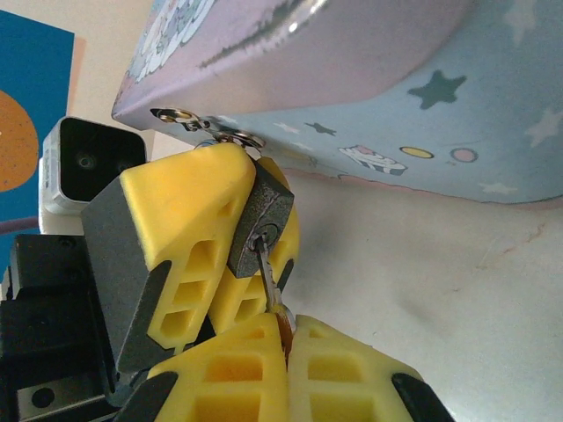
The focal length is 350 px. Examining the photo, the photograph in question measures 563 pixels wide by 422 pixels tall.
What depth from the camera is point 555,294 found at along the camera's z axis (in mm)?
94

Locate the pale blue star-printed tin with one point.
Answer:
[422,115]

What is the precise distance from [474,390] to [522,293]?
3.6cm

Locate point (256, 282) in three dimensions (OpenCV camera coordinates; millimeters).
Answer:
(-8, 25, 120)

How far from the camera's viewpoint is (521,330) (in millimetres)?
100

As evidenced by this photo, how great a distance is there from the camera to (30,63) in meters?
0.514

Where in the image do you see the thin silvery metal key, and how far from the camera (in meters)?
[268, 272], 0.104 meters

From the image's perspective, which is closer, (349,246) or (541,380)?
(541,380)

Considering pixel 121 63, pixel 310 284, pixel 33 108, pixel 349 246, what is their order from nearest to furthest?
pixel 349 246 → pixel 310 284 → pixel 33 108 → pixel 121 63

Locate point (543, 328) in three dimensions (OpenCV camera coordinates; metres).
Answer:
(0.074, 0.033, 0.095)

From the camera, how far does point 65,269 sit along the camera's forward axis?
129mm

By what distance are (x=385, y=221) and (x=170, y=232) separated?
92 mm

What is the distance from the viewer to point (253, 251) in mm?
106

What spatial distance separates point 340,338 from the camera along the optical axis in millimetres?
77

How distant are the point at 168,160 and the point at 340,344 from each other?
7.0 centimetres

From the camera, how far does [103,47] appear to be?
554 mm

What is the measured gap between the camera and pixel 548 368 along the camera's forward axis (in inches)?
3.68

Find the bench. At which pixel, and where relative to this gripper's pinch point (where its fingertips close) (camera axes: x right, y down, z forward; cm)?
(457, 291), offset (5.9, -0.6, 2.3)

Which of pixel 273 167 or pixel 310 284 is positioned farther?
pixel 310 284

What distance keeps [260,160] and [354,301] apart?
0.271 ft
